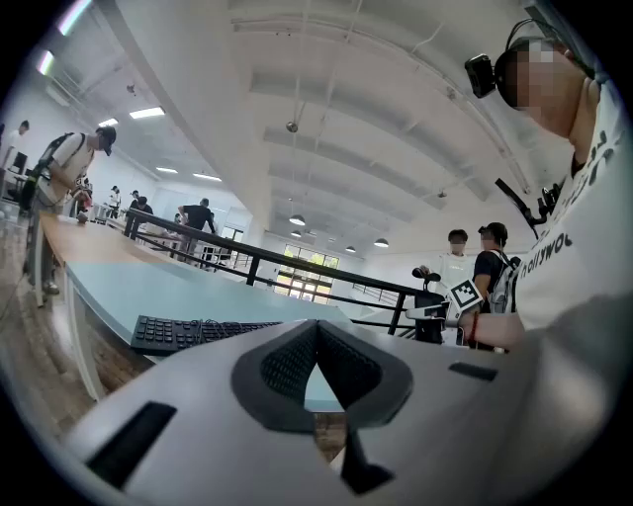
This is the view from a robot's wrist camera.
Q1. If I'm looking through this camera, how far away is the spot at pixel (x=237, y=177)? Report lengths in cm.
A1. About 306.0 cm.

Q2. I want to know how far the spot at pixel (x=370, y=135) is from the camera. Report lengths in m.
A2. Approximately 2.507 m.

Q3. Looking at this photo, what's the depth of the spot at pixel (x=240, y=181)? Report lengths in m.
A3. Roughly 3.275 m from the viewpoint.

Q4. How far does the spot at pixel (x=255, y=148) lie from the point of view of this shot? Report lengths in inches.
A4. 124.3 in.

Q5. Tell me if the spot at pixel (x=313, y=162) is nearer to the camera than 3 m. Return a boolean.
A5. False

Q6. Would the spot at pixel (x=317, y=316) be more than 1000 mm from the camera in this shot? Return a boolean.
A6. False

